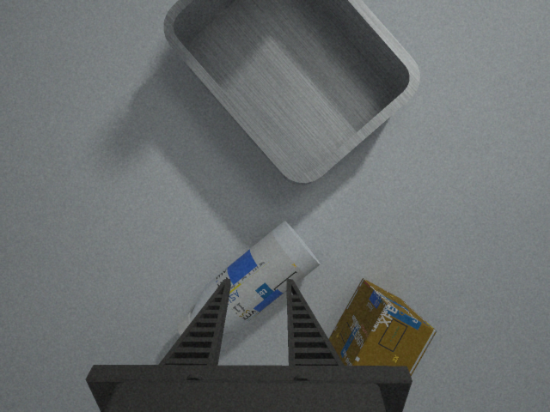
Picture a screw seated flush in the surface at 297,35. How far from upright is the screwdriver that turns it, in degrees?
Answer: 0
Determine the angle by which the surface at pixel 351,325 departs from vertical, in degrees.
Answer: 0
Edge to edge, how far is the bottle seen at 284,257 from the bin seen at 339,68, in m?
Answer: 0.03
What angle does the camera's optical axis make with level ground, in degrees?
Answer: 87
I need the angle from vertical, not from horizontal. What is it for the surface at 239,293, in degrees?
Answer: 83
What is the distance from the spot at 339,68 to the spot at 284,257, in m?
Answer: 0.18
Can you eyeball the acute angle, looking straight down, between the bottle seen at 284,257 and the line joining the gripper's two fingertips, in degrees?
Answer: 39
